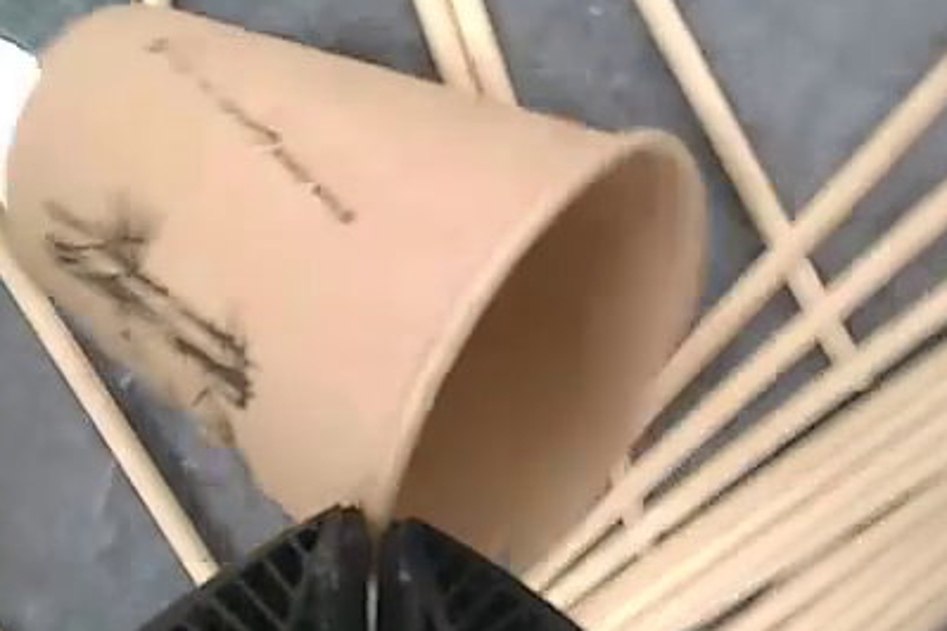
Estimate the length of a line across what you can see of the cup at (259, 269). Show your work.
Actual span ≈ 11.6 cm
Opposite edges: (6, 206), (660, 370)
Span in pixels = √((660 - 6)² + (370 - 206)²) = 674 px
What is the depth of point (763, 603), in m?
0.233
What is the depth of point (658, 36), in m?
0.201
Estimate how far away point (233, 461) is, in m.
0.223
